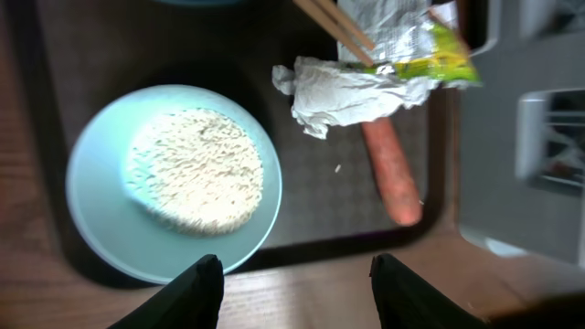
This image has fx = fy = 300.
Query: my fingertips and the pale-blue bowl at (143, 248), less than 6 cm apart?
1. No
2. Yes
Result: 1
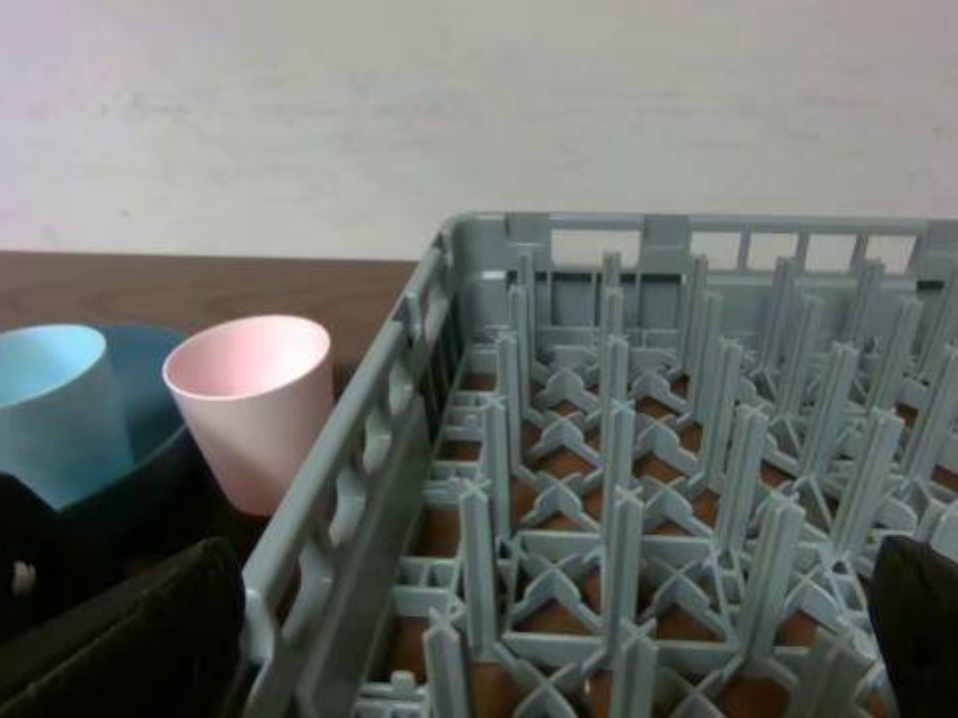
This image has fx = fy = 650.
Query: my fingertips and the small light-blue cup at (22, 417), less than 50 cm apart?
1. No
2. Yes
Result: 2
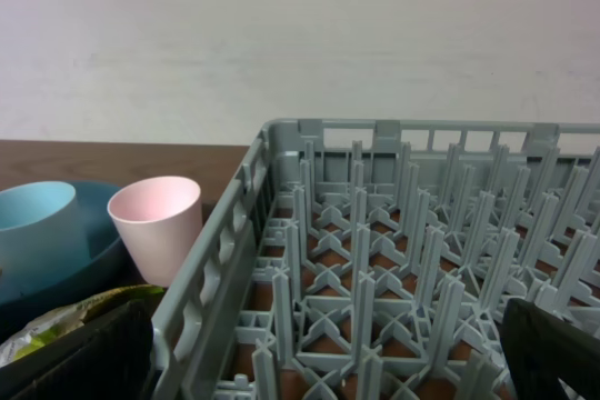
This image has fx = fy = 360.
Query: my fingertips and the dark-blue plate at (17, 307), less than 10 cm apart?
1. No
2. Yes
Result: 1
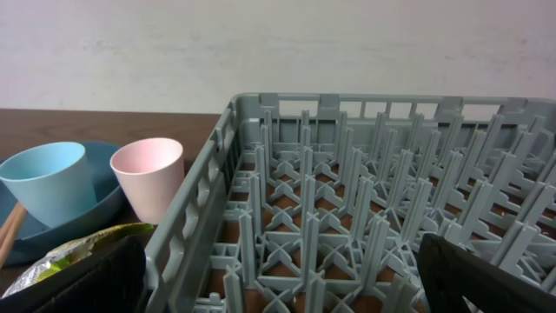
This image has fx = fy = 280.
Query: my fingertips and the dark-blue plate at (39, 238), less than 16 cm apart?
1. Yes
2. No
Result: 2
